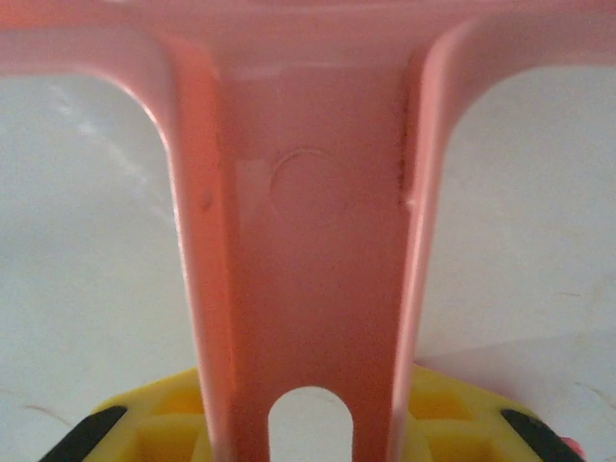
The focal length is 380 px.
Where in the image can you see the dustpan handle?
[303, 241]

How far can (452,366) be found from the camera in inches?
4.82

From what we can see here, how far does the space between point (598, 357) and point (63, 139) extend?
0.566 ft

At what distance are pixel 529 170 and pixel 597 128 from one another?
0.062ft

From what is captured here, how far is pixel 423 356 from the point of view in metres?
0.121

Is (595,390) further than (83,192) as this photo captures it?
Yes

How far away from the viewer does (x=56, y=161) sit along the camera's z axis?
97 millimetres

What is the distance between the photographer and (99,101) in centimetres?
9.2

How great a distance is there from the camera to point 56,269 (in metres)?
0.108

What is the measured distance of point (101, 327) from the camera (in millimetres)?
116

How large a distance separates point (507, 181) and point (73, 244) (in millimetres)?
121

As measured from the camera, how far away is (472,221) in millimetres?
105

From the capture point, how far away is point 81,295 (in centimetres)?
11.1

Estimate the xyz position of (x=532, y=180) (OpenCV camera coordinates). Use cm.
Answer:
(6.1, -1.4, 10.1)

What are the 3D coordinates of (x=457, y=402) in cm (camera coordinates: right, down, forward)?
(2.8, 3.1, 6.9)

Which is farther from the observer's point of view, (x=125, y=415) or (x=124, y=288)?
(x=124, y=288)

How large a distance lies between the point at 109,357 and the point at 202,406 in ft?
0.217

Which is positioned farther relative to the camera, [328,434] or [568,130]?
[328,434]
